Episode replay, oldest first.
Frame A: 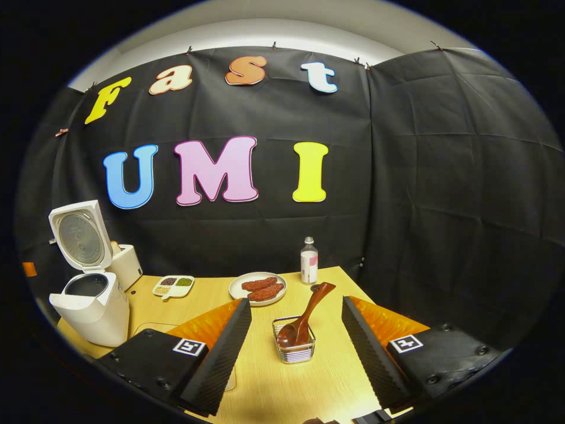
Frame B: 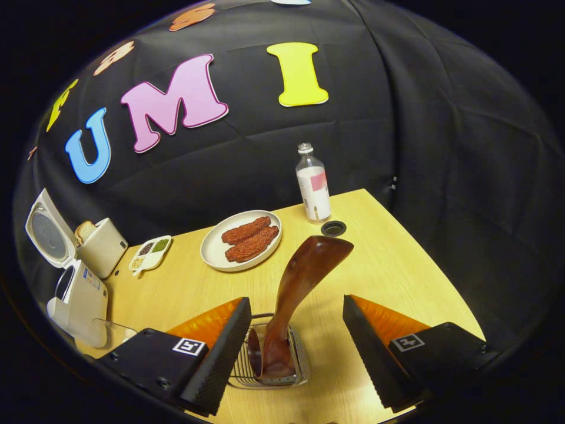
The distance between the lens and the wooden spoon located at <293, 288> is 10.8 centimeters.
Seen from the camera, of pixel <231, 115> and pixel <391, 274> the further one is pixel <231, 115>.
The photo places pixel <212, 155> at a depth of 56.5 centimeters.
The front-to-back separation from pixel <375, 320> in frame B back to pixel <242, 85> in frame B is 38.0 centimeters.
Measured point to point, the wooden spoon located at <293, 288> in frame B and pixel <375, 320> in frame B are 5.9 centimeters apart.
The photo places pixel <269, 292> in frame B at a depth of 29.2 centimeters.
